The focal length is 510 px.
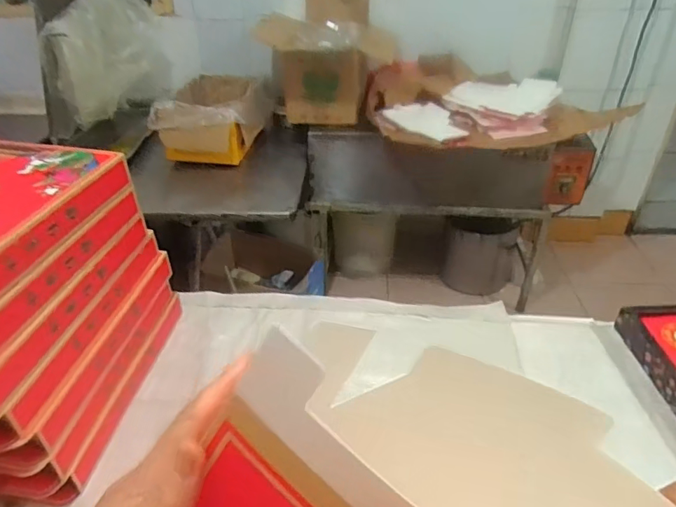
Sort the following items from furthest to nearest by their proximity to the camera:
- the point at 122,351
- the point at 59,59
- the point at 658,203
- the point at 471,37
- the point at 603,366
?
the point at 658,203
the point at 471,37
the point at 59,59
the point at 603,366
the point at 122,351

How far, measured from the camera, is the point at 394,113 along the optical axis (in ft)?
5.809

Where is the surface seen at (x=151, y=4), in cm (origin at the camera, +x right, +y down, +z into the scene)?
(-69.5, -92.7, 186.3)

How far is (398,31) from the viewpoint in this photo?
1.897m

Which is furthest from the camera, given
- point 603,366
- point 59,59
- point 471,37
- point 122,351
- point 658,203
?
point 658,203

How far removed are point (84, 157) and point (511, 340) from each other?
2.951ft

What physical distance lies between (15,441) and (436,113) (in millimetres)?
1536

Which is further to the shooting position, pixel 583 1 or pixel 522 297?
pixel 522 297

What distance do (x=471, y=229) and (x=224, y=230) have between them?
1.033 meters

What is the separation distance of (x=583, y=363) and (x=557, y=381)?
0.067 m

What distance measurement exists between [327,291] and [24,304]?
1.584 meters

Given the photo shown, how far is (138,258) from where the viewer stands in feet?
3.088

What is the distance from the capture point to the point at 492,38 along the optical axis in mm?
1890

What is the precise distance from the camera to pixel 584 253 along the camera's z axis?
223.4 centimetres

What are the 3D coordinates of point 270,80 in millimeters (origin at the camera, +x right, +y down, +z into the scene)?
(-249, -632, 1845)

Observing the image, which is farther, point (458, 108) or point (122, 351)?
point (458, 108)

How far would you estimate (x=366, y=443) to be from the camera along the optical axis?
0.264 metres

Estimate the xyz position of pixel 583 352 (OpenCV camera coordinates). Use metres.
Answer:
(0.491, 0.199, 1.046)

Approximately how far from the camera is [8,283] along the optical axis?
26.21 inches

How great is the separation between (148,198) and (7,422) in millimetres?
1413

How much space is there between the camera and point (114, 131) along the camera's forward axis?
1.960 meters

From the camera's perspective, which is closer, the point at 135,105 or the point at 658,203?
the point at 135,105

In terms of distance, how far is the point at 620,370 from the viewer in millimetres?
1004
